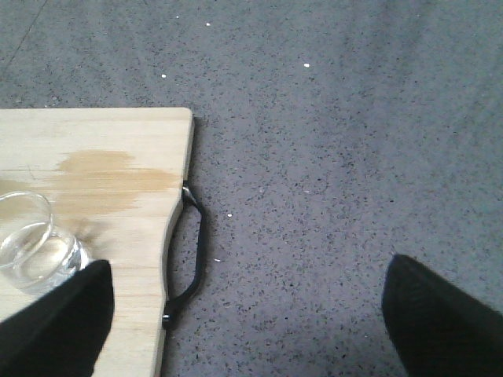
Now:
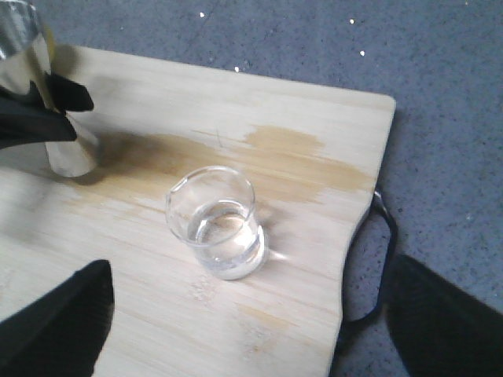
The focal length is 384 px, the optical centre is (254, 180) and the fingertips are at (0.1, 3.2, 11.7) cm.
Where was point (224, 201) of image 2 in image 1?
[32, 226]
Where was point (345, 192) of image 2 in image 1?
[157, 192]
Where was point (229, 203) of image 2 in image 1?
[38, 227]
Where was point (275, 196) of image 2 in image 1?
[94, 212]
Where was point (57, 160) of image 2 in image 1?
out of view
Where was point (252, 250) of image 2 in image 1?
[73, 263]
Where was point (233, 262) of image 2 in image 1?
[54, 277]
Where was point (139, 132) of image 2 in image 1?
out of view
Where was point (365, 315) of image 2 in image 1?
[186, 289]
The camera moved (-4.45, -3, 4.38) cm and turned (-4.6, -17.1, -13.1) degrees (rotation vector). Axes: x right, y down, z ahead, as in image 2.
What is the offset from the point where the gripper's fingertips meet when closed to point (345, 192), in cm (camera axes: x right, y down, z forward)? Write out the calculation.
In image 1: (157, 192)
Lens distortion: small
Corrected for the turn = (157, 192) rotated by (4.6, 17.1, 13.1) degrees = (276, 152)
Shift in x = 276 - 345 = -69 px
Pixels from centre = 276 - 254 = 22 px
Depth = (focal length · move right - pixels from centre · move ahead) / shift = (384 · (-4.45) - 22 · 4.38) / (-69) = (-1708.8 - 96.36) / (-69) = -1805.16 / (-69) = 26.2 cm
Right of the camera = (x - centre x) · depth / focal length = (345 - 254) · 26.2 / 384 = 6.2 cm
Down from the camera = (y - centre y) · depth / focal length = (192 - 180) · 26.2 / 384 = 0.8 cm
From the fingertips = (right, down, depth) - fingertips = (6.2, 0.8, 26.2) - (0.1, 3.2, 11.7) = (6.1, -2.4, 14.5) cm
Between the fingers? no
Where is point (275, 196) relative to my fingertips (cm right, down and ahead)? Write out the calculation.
In image 1: (94, 212)
Lens distortion: small
Corrected for the turn = (94, 212) rotated by (4.6, 17.1, 13.1) degrees = (217, 158)
Shift in x = 217 - 275 = -58 px
Pixels from centre = 217 - 254 = -37 px
Depth = (focal length · move right - pixels from centre · move ahead) / shift = (384 · (-4.45) - (-37) · 4.38) / (-58) = (-1708.8 - (-162.06)) / (-58) = -1546.74 / (-58) = 26.7 cm
Right of the camera = (x - centre x) · depth / focal length = (275 - 254) · 26.7 / 384 = 1.5 cm
Down from the camera = (y - centre y) · depth / focal length = (196 - 180) · 26.7 / 384 = 1.1 cm
From the fingertips = (right, down, depth) - fingertips = (1.5, 1.1, 26.7) - (0.1, 3.2, 11.7) = (1.4, -2.1, 15.0) cm
Between the fingers? no
